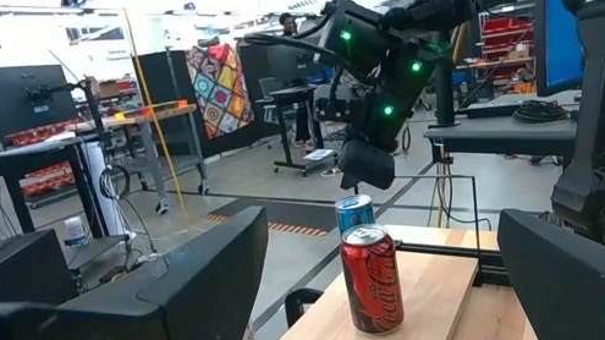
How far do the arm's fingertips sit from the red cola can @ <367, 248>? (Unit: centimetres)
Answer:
35.3
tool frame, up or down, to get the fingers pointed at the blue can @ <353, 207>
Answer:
down
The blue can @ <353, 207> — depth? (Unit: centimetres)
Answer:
53.9
